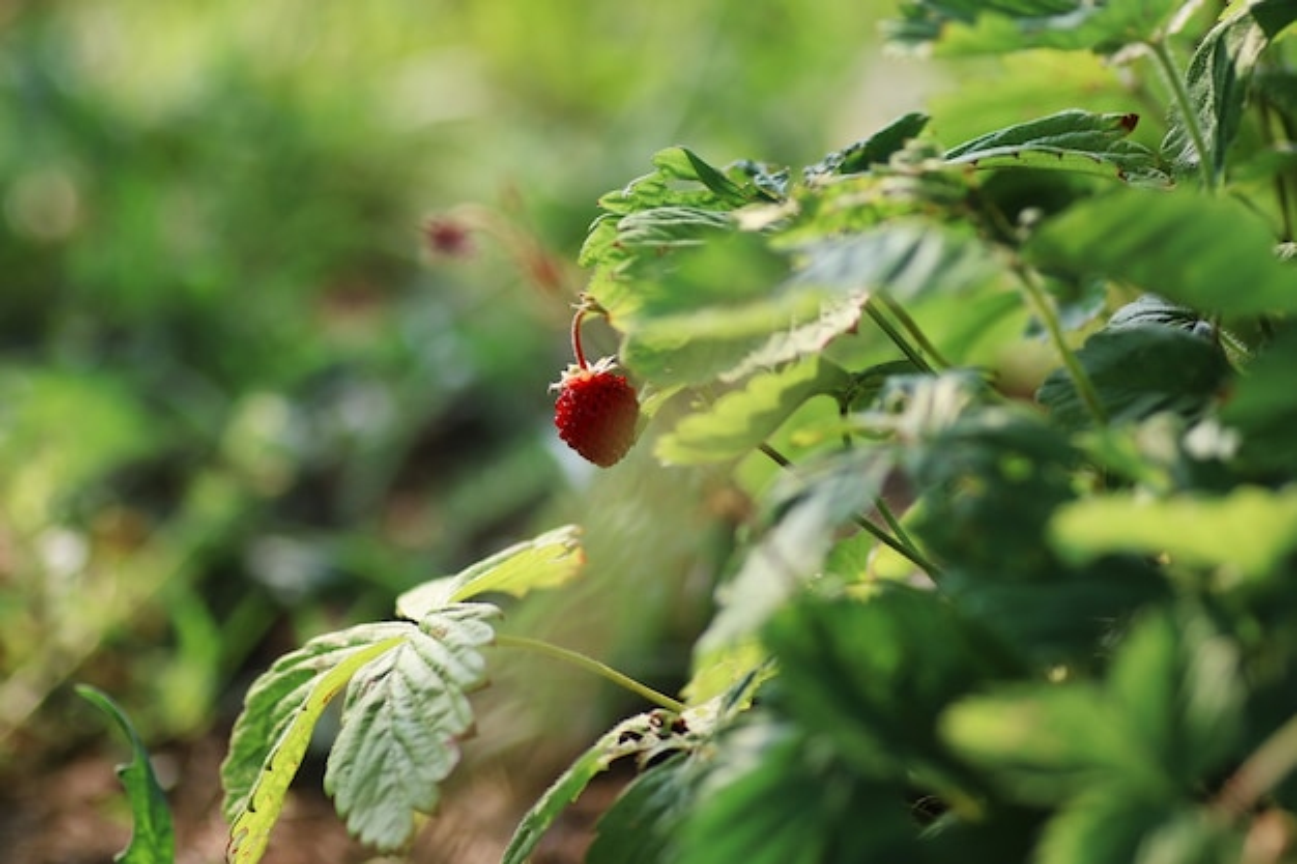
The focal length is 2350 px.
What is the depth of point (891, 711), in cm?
26.7
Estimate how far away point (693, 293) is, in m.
0.283
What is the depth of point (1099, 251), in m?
0.279
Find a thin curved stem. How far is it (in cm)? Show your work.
Location: (869, 525)
Endpoints: (761, 444), (939, 574)
Span in pixels = √((939 - 761)² + (574 - 444)²) = 220 px
Real span ≈ 3.2 cm
Distance from the camera = focal length · real span / span in pixels = 2350 · 3.2 / 220 = 34.2 cm
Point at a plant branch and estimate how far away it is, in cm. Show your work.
Location: (591, 668)
Endpoints: (496, 635), (684, 707)
Span in pixels = √((684 - 496)² + (707 - 635)²) = 201 px
Real span ≈ 3.0 cm
Distance from the camera = focal length · real span / span in pixels = 2350 · 3.0 / 201 = 35.1 cm
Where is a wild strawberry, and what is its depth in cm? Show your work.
Location: (595, 402)
Endpoints: (583, 297), (606, 467)
Span in pixels = √((606 - 583)² + (467 - 297)²) = 172 px
Real span ≈ 2.5 cm
Distance from the camera = focal length · real span / span in pixels = 2350 · 2.5 / 172 = 34.2 cm
